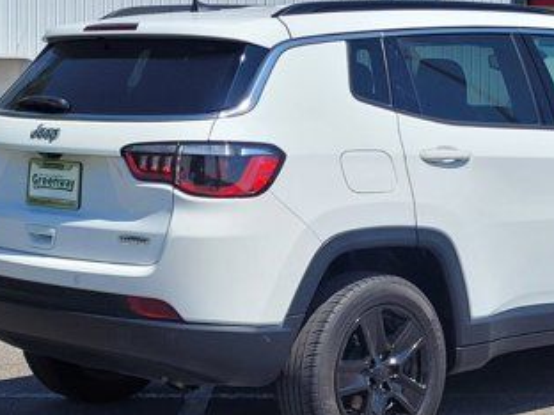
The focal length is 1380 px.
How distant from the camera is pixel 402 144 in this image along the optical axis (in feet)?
18.0

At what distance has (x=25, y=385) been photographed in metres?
7.14

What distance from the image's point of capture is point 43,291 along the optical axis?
5.47m

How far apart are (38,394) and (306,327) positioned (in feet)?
7.07

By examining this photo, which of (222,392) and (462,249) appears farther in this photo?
(222,392)

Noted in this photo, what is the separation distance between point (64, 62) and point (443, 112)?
1599mm

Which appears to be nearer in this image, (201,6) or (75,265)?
(75,265)

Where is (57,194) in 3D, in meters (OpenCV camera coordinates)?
(-0.86, -0.05, 5.47)

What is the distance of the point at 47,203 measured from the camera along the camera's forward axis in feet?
18.1

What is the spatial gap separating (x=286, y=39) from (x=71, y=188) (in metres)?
1.01

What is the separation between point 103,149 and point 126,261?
1.43 ft

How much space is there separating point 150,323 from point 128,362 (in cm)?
24

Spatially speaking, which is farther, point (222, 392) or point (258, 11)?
point (222, 392)

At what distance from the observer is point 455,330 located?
18.9 feet

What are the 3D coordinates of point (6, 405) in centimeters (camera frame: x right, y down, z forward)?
(-130, 95, 671)

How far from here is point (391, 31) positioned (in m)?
5.74

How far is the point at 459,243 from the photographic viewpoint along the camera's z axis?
18.5 feet

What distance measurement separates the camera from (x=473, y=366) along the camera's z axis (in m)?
5.83

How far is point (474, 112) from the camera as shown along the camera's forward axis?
19.2 ft

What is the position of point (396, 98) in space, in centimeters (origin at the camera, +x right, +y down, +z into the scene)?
(49, -45, 561)

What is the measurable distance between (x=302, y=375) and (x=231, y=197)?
2.46ft
